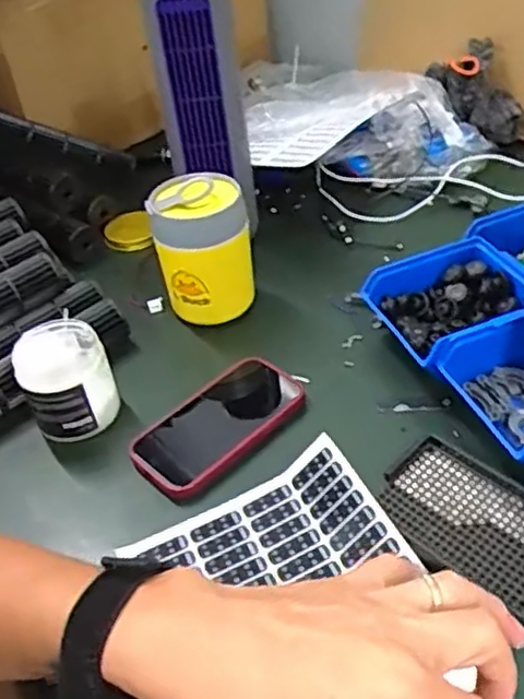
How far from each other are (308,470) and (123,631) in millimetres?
291

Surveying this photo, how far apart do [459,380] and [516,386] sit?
0.050 meters

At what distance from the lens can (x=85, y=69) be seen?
99.7cm

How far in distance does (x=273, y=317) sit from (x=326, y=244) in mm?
146

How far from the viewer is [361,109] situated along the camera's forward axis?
2.904 ft

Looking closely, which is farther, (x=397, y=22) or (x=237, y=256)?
(x=397, y=22)

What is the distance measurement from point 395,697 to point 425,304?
46.1cm

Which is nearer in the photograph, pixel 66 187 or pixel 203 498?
pixel 203 498

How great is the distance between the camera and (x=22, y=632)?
1.055ft

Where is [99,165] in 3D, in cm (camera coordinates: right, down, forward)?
(-21.8, -24.8, 96.5)

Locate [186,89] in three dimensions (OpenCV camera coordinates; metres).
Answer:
(-0.081, -0.279, 0.763)

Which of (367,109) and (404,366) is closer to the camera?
(404,366)

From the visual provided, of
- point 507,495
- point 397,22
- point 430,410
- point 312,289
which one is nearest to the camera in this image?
point 507,495

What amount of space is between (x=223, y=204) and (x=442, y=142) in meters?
0.362

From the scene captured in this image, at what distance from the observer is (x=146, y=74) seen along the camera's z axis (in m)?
1.066

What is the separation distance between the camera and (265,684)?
28.2 cm

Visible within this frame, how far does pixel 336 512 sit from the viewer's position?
1.775ft

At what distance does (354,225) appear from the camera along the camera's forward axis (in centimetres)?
87.2

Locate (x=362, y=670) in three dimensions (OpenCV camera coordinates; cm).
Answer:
(3.9, 12.3, 28.4)

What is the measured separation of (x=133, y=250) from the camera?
890mm

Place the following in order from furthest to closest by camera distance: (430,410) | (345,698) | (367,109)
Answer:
(367,109) > (430,410) > (345,698)

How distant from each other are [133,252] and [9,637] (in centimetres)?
61.4

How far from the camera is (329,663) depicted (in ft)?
0.937
